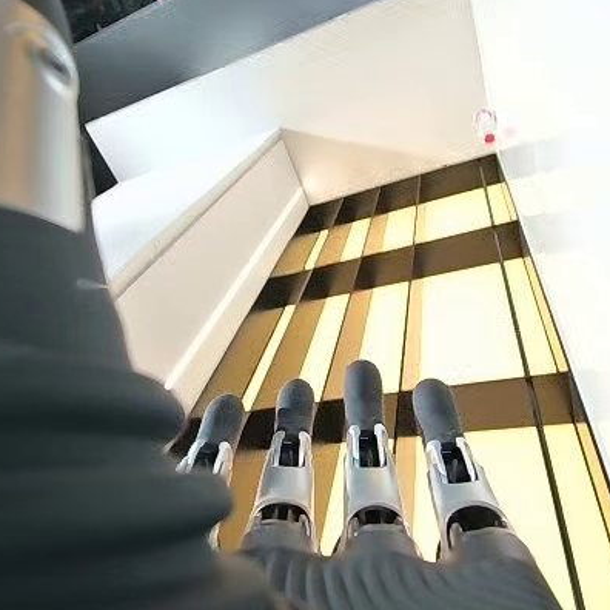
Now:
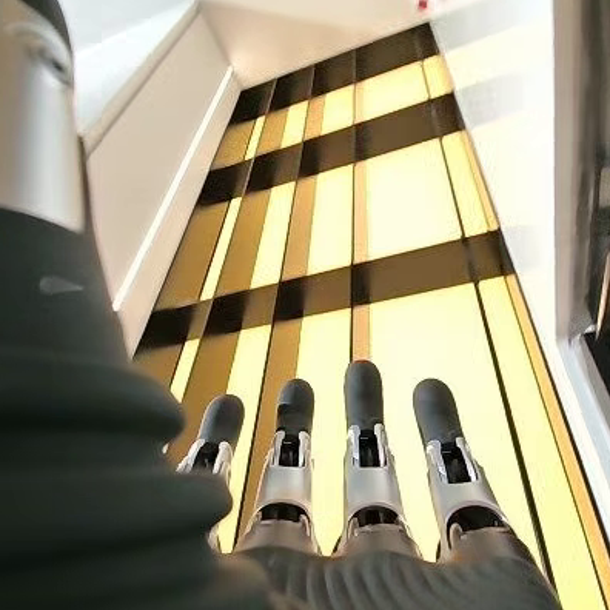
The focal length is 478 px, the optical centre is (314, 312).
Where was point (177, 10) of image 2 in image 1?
[260, 137]
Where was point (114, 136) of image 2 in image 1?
[185, 241]
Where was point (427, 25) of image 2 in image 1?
[493, 156]
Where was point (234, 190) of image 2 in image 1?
[290, 297]
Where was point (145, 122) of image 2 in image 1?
[214, 231]
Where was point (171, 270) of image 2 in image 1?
[215, 375]
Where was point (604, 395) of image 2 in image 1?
out of view
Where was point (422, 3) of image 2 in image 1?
[489, 137]
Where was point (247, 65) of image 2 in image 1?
[317, 184]
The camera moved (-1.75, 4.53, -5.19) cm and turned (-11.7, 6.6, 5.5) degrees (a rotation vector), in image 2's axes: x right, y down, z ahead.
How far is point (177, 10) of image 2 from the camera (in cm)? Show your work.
In image 1: (260, 137)
Lens distortion: too large to triangulate
Estimated depth ≈ 180.3 cm
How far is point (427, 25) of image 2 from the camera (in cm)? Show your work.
In image 1: (493, 156)
Lens distortion: too large to triangulate
Estimated depth ≈ 182.7 cm
